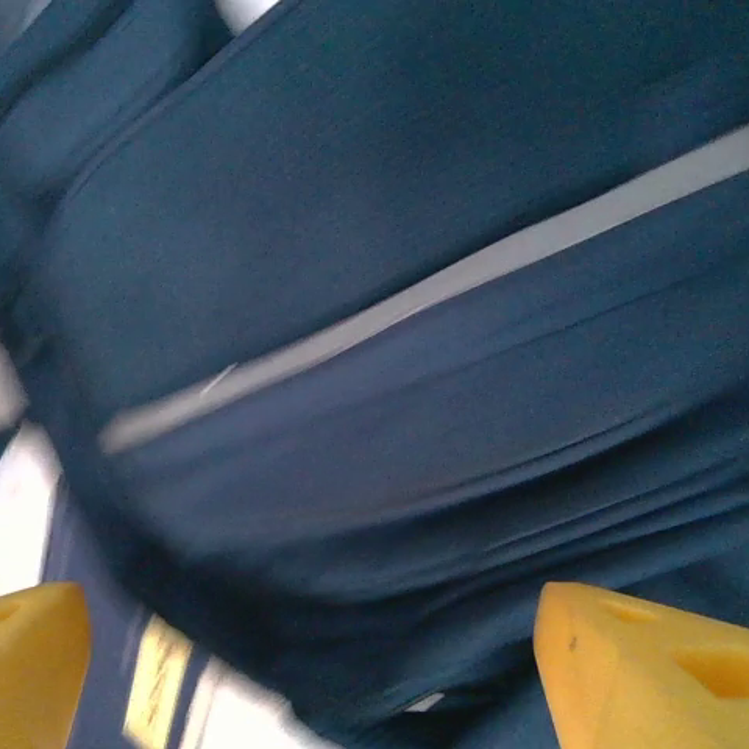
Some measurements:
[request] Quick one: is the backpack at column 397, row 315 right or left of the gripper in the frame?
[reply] right
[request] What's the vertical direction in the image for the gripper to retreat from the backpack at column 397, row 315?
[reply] down
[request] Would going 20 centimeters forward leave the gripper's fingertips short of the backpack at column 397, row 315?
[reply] no
